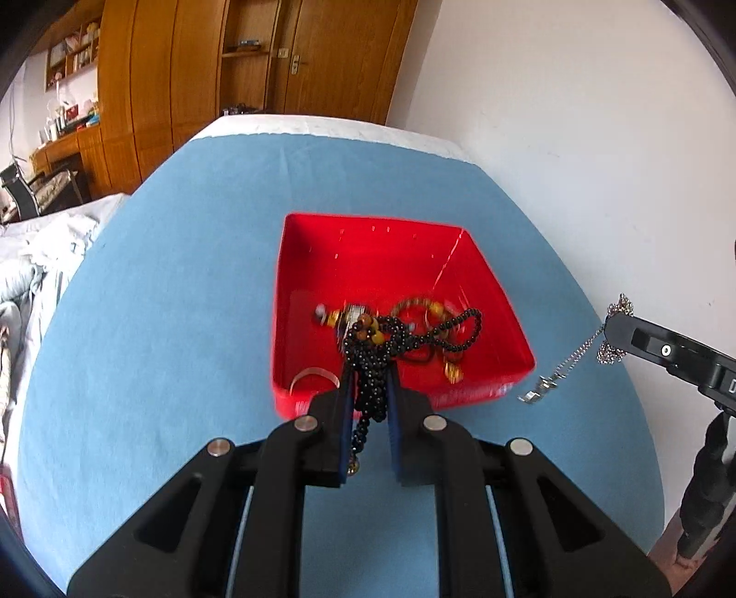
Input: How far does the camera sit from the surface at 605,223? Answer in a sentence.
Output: In this image, the depth of the surface at 605,223 is roughly 18.9 inches.
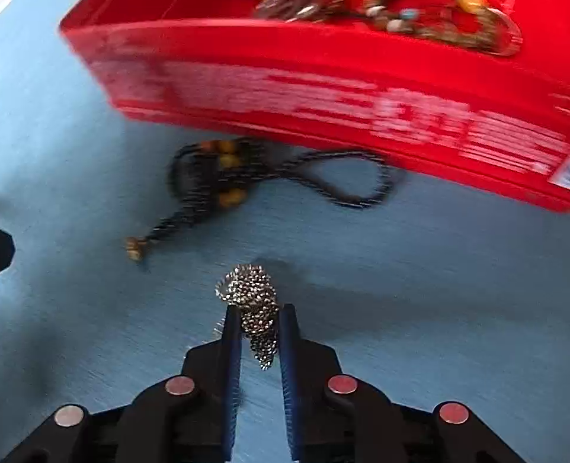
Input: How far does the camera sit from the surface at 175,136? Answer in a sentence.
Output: In this image, the depth of the surface at 175,136 is roughly 6.9 inches.
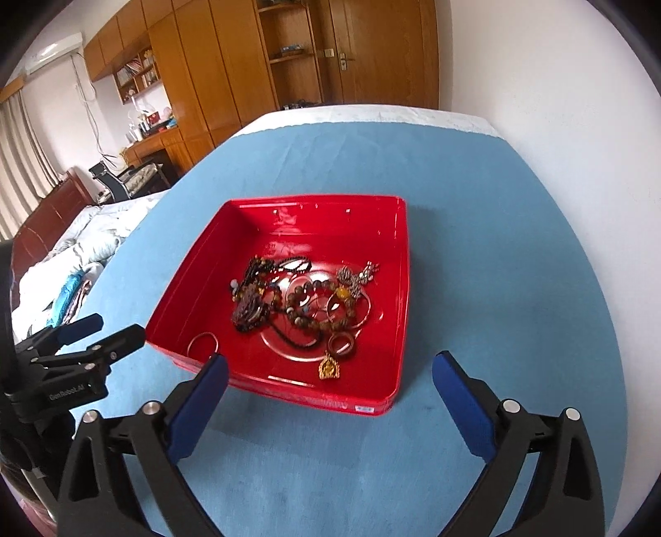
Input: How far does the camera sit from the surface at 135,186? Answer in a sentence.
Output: In this image, the depth of the surface at 135,186 is roughly 66.0 inches.
